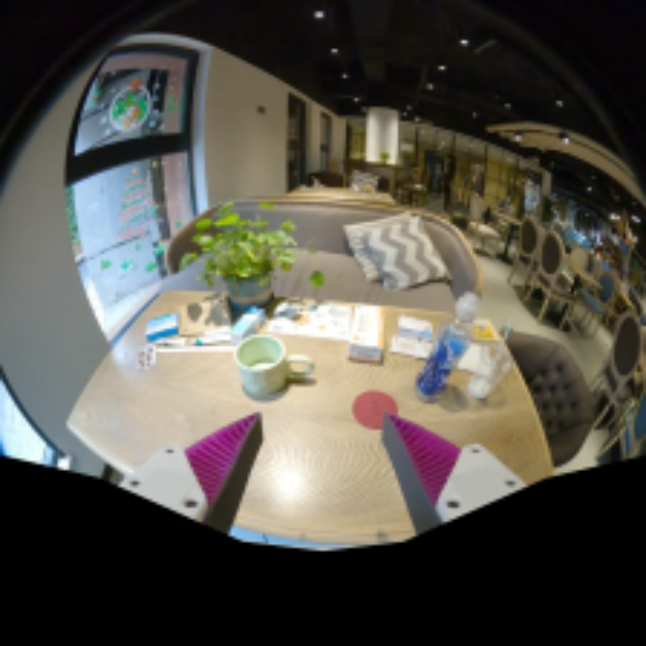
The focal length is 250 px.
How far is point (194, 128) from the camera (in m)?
1.277
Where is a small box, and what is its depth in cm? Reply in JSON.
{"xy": [367, 338], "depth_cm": 55.9}
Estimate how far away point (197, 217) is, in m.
1.421
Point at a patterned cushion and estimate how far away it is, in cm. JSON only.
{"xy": [405, 258], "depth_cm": 130.0}
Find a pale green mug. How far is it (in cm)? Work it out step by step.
Pixel: (269, 356)
Endpoints: (259, 335), (285, 387)
Span in pixels = √((285 - 259)² + (387 - 335)²) = 58 px
True span ≈ 11.9 cm
Depth = focal length × true span / span in pixels = 250 × 11.9 / 58 = 51.3 cm
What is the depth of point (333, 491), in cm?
33.2
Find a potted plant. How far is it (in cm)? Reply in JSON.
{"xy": [240, 252], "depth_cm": 58.2}
